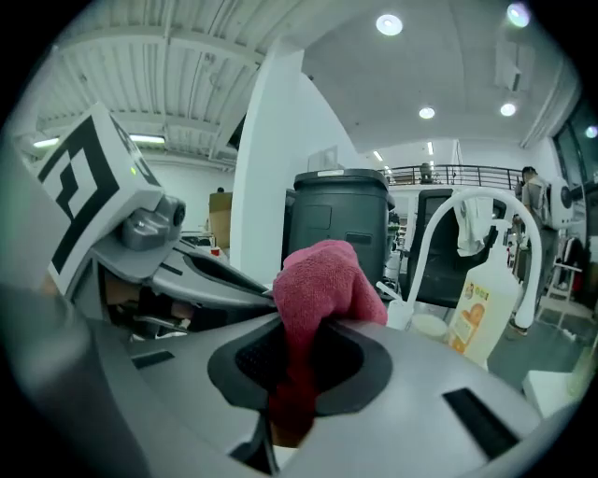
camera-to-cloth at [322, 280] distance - 8.4 centimeters
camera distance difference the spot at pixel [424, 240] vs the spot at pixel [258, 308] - 13.1 centimeters
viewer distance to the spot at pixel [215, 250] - 97.1 centimeters
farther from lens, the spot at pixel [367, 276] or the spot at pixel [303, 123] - The spot at pixel [303, 123]
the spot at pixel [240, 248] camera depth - 67.6 centimeters
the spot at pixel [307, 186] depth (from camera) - 76.5 centimeters
